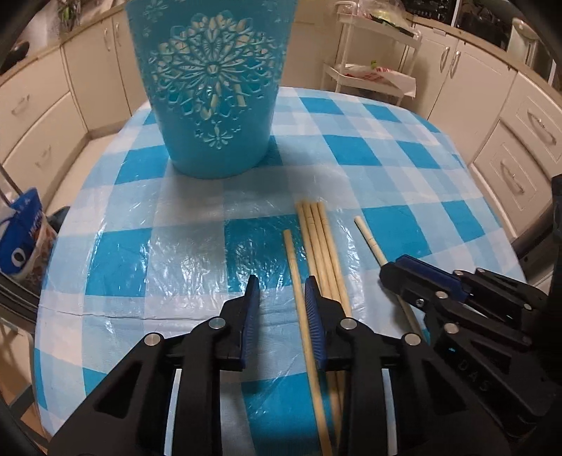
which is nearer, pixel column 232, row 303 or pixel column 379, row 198 pixel column 232, row 303
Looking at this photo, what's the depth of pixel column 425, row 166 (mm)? 232
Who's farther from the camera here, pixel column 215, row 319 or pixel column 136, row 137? pixel column 136, row 137
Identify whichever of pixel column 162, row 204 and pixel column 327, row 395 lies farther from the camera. pixel column 162, row 204
